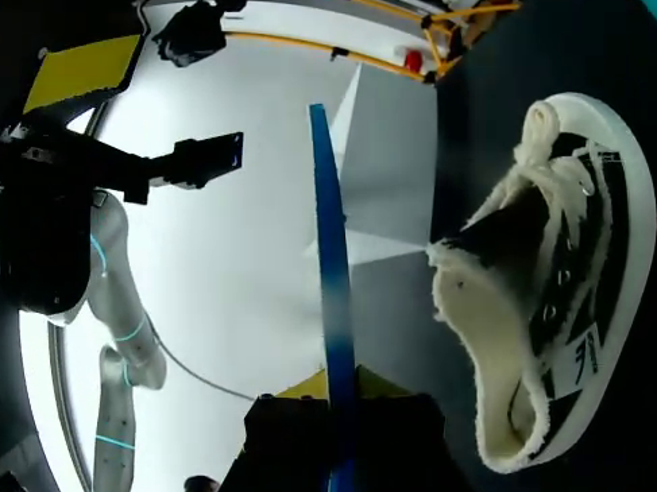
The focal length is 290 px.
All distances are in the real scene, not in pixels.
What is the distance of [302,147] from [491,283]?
1.695 meters

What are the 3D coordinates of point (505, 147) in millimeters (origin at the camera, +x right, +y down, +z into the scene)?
(184, -109, 247)

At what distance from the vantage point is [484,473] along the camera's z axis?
165 mm

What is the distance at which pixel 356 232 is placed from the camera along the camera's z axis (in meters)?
0.365

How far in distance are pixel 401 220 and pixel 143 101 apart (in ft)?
6.901

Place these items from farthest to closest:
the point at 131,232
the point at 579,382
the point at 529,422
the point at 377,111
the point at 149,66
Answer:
the point at 149,66, the point at 131,232, the point at 377,111, the point at 529,422, the point at 579,382

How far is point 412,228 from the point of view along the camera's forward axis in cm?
37.9

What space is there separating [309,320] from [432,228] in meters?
1.289

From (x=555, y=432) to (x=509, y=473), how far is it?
9.6cm

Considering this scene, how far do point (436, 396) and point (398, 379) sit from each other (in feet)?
0.353

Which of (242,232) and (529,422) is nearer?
(529,422)

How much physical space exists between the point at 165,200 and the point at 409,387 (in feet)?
5.439

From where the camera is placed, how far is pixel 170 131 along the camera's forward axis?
154.3 centimetres

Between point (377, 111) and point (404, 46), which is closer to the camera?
point (377, 111)

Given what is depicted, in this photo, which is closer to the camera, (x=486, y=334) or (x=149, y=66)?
(x=486, y=334)

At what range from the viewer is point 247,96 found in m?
1.645

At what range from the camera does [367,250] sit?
485 mm

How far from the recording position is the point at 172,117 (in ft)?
5.099

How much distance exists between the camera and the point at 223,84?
5.356ft

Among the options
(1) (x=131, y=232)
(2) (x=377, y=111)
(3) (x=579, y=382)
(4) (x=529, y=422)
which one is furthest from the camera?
(1) (x=131, y=232)

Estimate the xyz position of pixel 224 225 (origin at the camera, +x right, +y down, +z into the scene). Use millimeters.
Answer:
(-588, -121, 1541)

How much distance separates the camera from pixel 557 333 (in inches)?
3.60

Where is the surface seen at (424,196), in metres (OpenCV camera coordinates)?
(0.136, -0.073, 0.389)
